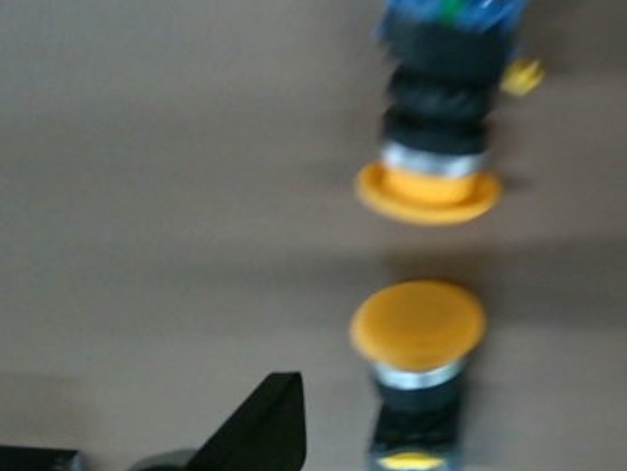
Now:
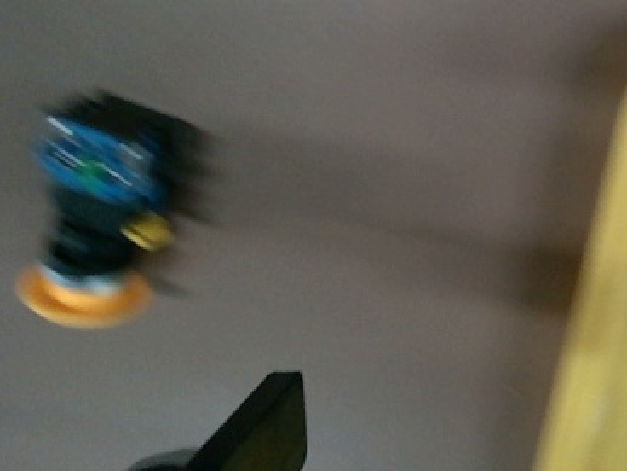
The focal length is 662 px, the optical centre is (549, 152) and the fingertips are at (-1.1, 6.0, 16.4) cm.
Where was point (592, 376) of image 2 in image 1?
out of view
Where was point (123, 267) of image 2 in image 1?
[476, 137]
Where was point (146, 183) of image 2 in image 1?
out of view
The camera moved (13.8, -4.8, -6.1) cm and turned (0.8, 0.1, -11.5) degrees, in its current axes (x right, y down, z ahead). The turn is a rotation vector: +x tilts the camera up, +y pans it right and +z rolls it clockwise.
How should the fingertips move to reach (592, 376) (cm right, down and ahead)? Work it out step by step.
In image 1: out of view, so can't triangulate
Depth ≈ 24.9 cm
Right of the camera = (x - centre x) × depth / focal length = (592 - 549) × 24.9 / 662 = 1.6 cm
Down from the camera = (y - centre y) × depth / focal length = (376 - 152) × 24.9 / 662 = 8.4 cm
Offset = (right, down, depth) - fingertips = (1.6, 8.4, 24.9) - (-1.1, 6.0, 16.4) = (2.7, 2.4, 8.5) cm
Would the fingertips close on that exact spot? no
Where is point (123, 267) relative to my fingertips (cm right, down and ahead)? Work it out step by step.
In image 1: (476, 137)
Lens distortion: small
Without the rotation = (476, 137) rotated by (-0.8, -0.1, 11.5) degrees = (478, 132)
Parallax in x = 478 - 123 = 355 px
Pixels from centre = 478 - 549 = -71 px
Depth = (focal length × move right - pixels from centre × move ahead) / parallax = (662 × 13.8 - (-71) × (-6.1)) / 355 = (9135.6 - 433.1) / 355 = 8702.5 / 355 = 24.5 cm
Right of the camera ≈ -16.0 cm
Down from the camera ≈ 4.3 cm
Offset = (right, down, depth) - fingertips = (-16.0, 4.3, 24.5) - (-1.1, 6.0, 16.4) = (-14.9, -1.7, 8.1) cm
Would the fingertips close on that exact spot? no
